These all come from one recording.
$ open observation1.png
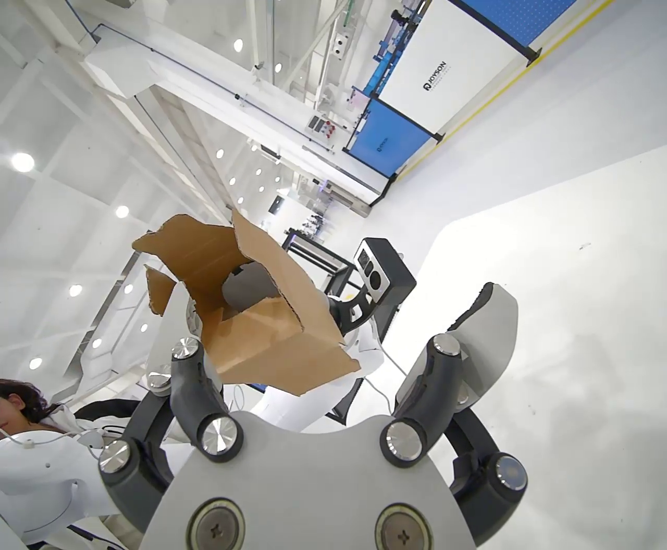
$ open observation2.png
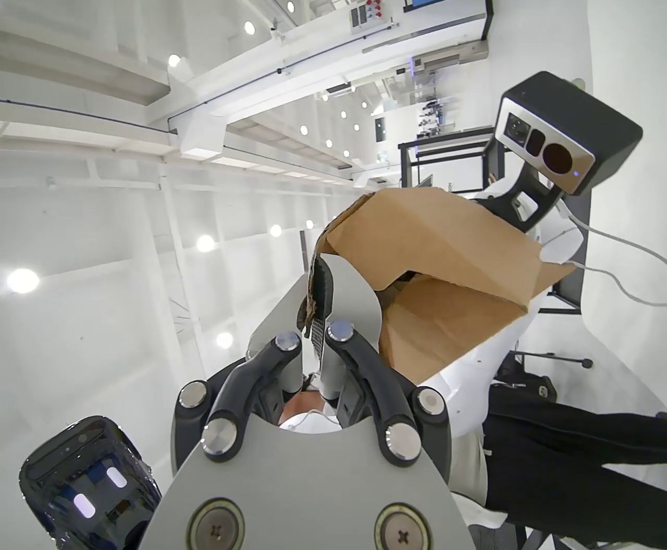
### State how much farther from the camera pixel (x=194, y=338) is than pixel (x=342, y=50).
1.26 meters

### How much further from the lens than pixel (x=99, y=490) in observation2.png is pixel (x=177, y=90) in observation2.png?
3.03 meters

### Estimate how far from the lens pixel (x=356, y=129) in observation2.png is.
6.11 meters

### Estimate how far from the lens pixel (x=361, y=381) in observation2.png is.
0.08 meters

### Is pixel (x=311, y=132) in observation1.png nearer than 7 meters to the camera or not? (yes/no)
yes

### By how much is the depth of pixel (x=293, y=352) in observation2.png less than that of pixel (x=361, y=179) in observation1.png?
4.13 meters

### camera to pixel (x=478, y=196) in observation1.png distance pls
1.87 meters

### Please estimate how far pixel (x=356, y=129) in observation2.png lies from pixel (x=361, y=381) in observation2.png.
6.98 meters

